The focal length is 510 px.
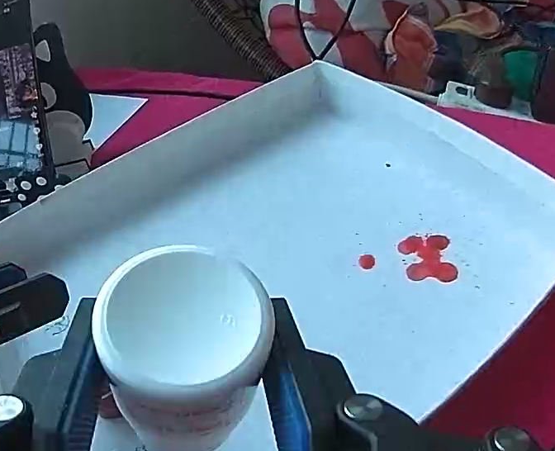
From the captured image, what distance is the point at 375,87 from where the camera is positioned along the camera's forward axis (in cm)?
35.4

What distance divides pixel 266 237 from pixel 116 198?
0.113 m

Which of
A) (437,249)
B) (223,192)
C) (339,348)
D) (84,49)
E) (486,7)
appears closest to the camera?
(339,348)

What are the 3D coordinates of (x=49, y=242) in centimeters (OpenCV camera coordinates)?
(-15.8, 1.4, 33.0)

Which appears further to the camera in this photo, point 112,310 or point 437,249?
point 437,249

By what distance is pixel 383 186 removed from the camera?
1.105 ft

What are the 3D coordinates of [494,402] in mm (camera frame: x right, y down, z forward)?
(106, 85, 219)

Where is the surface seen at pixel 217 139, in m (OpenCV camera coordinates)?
(-0.044, -0.064, 0.371)

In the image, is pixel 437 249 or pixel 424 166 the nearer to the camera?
pixel 437 249

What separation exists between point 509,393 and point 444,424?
0.119 feet

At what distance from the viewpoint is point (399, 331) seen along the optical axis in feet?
0.842

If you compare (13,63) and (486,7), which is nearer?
(13,63)

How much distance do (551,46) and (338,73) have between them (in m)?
0.177

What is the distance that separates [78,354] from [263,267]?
215 mm

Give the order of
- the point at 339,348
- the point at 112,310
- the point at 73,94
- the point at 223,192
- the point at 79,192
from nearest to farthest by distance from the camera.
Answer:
the point at 112,310 → the point at 339,348 → the point at 79,192 → the point at 223,192 → the point at 73,94

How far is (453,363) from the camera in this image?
0.781ft

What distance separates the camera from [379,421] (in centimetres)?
7.6

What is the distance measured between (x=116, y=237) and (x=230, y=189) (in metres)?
0.087

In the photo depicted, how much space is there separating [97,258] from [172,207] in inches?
2.51

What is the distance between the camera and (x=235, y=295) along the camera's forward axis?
3.95 inches

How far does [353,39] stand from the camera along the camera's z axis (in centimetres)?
42.8

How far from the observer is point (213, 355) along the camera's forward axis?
0.300 ft

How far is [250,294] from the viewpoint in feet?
0.329
